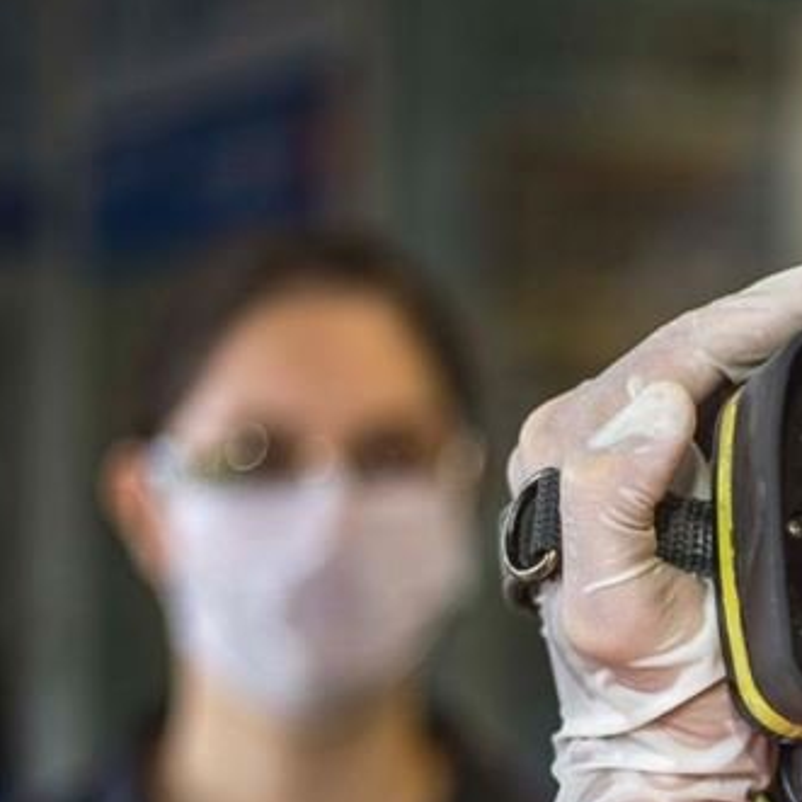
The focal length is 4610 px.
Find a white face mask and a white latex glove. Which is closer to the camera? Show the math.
White face mask: pixel (311, 582), depth ≈ 186.8 cm
White latex glove: pixel (648, 606), depth ≈ 102.7 cm
Comparison: 102.7 < 186.8
Closer to the camera: white latex glove
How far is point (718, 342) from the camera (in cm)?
102.1
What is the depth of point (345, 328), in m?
1.85
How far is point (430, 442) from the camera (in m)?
1.89
